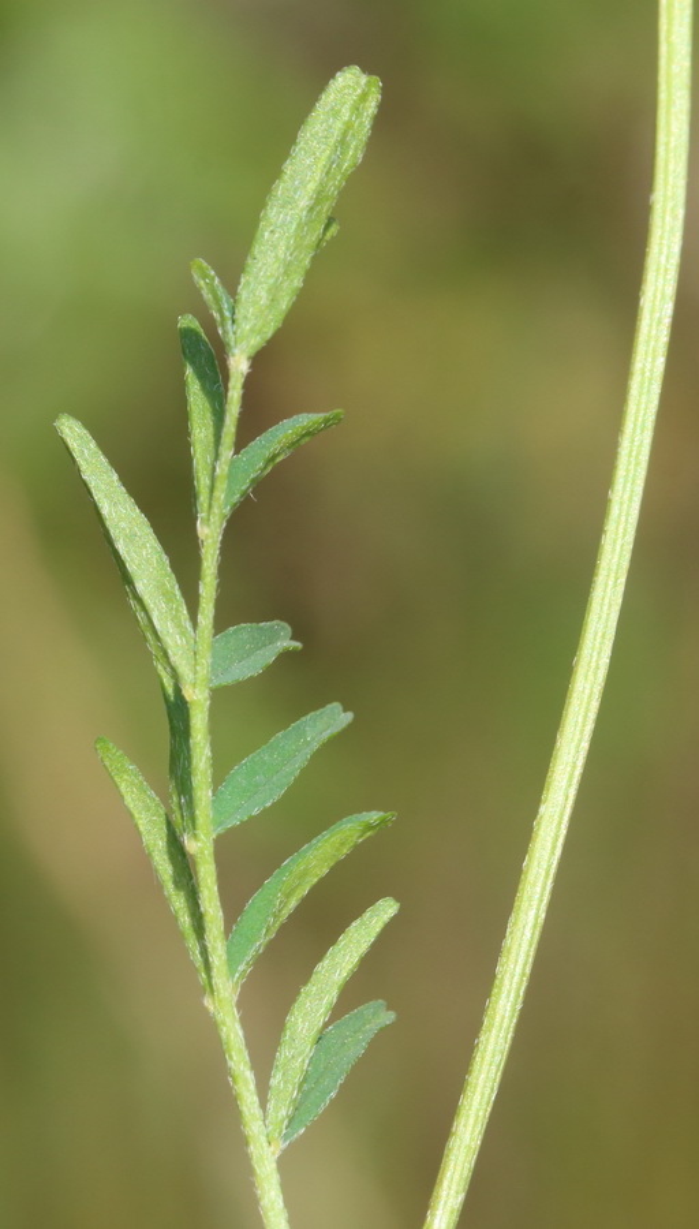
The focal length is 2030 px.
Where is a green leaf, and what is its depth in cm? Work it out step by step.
Location: (303, 205)
Edge pixels: (240, 352), (361, 71)
Size in the image = √((361 − 240)² + (352 − 71)²) = 306 px
Real size ≈ 1.1 cm
Distance from the camera = focal length × real size / size in the image = 2030 × 1.1 / 306 = 7.3 cm
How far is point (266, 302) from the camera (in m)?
0.08
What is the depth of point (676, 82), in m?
0.07
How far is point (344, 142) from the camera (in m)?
0.08
